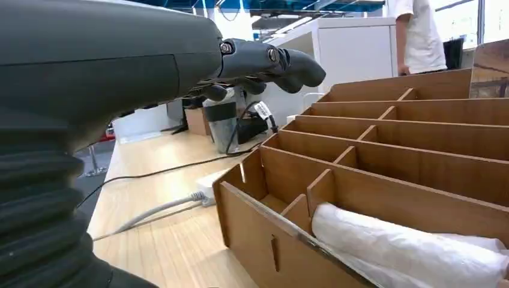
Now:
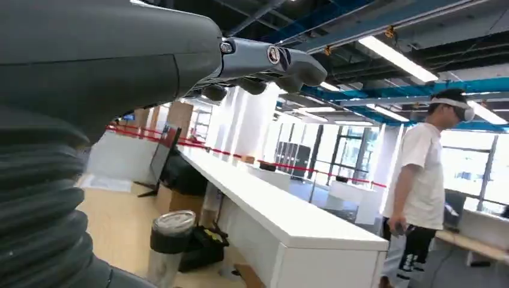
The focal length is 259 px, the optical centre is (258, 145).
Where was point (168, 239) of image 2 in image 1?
[222, 107]
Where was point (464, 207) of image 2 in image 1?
[464, 48]
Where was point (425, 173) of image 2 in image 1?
[416, 22]
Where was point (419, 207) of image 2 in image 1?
[420, 55]
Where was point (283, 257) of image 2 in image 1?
[318, 38]
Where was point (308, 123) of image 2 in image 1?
hidden
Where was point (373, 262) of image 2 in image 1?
[388, 36]
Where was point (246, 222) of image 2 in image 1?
[274, 101]
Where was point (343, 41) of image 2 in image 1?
out of view
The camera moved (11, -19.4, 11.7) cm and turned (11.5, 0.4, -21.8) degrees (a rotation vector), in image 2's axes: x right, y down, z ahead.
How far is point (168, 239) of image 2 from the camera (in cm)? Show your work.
In image 1: (222, 107)
Lens distortion: small
Without the rotation = (222, 107) rotated by (-11.5, -0.4, 21.8) degrees = (227, 147)
Parallax in y = 147 − 239 = -92 px
Pixels from centre = 147 − 145 = 2 px
Depth = (focal length × move down − pixels from centre × move ahead) / parallax = (259 × (-19.4) − 2 × 11.7) / (-92) = (-5024.6 − 23.4) / (-92) = -5048 / (-92) = 54.9 cm
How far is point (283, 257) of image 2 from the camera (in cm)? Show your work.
In image 1: (318, 38)
Lens distortion: small
Without the rotation = (318, 38) rotated by (-11.5, -0.4, 21.8) degrees = (337, 121)
Parallax in y = 121 − 257 = -136 px
Pixels from centre = 121 − 145 = -24 px
Depth = (focal length × move down − pixels from centre × move ahead) / parallax = (259 × (-19.4) − (-24) × 11.7) / (-136) = (-5024.6 − (-280.8)) / (-136) = -4743.8 / (-136) = 34.9 cm
